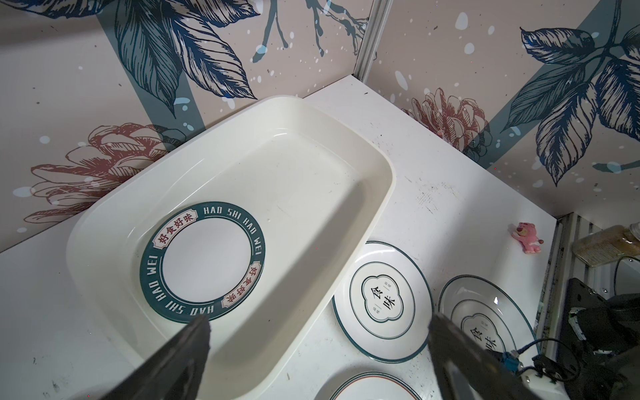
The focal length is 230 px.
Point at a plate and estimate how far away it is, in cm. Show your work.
Pixel: (383, 307)
Endpoints: (359, 349), (415, 264)
Apparent size = √((415 - 359)² + (349 - 264)²) = 102 px
True size ≈ 17.3 cm
Distance from the camera = focal length · true size / apparent size = 230 · 17.3 / 102 = 39.0 cm
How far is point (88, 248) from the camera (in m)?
0.29
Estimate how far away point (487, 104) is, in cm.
60.1
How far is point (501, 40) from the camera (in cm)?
51.6
